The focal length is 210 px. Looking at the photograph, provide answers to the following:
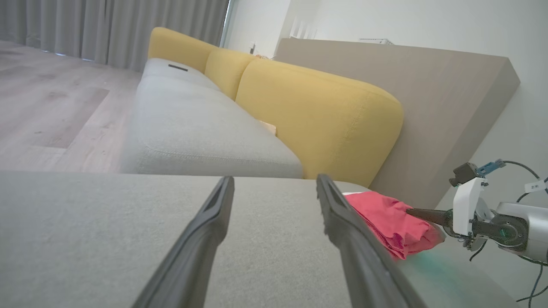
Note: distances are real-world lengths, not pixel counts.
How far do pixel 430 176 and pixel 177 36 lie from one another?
278.0cm

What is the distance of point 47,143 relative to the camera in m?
0.904

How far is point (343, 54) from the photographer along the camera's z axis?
1.169m

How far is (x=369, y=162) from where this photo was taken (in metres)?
0.823

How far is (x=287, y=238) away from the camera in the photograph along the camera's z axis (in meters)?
0.299

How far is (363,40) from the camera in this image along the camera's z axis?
4.484ft

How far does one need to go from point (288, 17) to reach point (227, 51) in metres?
0.663

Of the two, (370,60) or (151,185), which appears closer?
(151,185)

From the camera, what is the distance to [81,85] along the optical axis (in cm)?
173.1

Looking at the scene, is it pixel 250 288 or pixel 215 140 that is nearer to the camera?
pixel 250 288

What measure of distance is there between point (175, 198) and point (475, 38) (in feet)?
4.307

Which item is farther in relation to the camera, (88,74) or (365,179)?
(88,74)

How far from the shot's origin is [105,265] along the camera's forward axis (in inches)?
7.35

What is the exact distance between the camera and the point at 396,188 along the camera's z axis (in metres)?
0.854

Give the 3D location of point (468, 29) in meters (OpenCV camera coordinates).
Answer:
(0.875, -0.605, 0.883)

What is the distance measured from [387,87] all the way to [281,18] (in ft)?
4.271

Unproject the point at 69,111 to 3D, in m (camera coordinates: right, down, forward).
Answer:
(-1.274, -0.320, 1.241)
